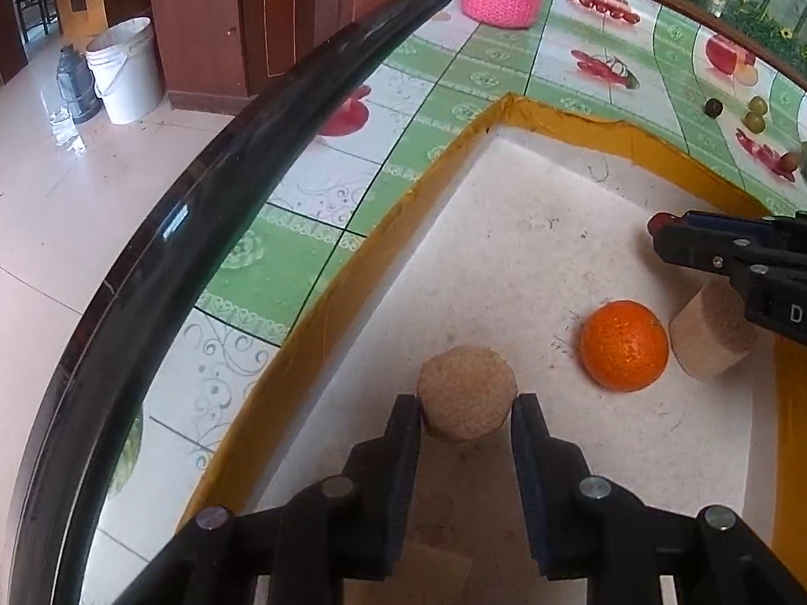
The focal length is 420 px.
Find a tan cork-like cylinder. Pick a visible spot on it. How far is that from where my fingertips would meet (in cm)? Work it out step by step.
Where the fingertips would meet: at (462, 407), depth ≈ 13.1 cm
Tan cork-like cylinder: at (466, 398), depth ≈ 11.5 cm
Forward = object depth - fingertip depth = 11.5 - 13.1 = -1.6 cm
Right of the fingertips ≈ 0.1 cm
Down from the fingertips ≈ -0.7 cm
Straight-line distance = √(forward² + right² + down²) = √((-1.6)² + 0.1² + (-0.7)²) = 1.7 cm
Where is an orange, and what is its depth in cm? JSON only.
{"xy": [623, 347], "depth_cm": 14.1}
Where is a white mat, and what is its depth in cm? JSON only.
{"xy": [538, 238], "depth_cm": 19.4}
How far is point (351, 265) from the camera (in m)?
0.120
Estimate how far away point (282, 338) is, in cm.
14.3
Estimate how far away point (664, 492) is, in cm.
13.9
